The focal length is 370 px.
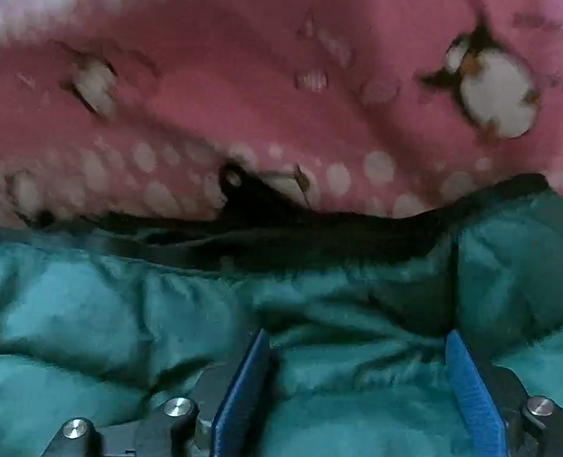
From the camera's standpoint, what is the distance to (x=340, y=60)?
0.416 feet

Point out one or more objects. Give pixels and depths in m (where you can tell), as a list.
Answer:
- jacket (79, 343)
- pink blanket (409, 67): 0.122 m

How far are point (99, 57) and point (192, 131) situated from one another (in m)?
0.07

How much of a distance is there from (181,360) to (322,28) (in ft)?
0.40

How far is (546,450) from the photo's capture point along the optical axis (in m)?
0.05

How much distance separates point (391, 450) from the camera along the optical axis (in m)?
0.07

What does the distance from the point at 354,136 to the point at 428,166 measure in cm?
3.3

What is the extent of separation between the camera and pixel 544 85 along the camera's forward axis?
0.361 ft

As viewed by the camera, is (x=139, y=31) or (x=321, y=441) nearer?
(x=321, y=441)

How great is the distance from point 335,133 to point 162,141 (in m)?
0.08

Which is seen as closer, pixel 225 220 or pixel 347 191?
pixel 347 191

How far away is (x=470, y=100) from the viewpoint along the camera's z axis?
0.402ft

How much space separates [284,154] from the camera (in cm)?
14.9

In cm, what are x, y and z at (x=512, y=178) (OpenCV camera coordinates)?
(9.3, -2.2, 12.9)

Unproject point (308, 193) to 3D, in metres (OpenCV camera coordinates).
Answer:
(0.011, -0.014, 0.151)

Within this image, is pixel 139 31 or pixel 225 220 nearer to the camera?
pixel 139 31

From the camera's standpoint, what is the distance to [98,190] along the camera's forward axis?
0.19 metres

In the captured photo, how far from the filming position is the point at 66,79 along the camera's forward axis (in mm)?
169
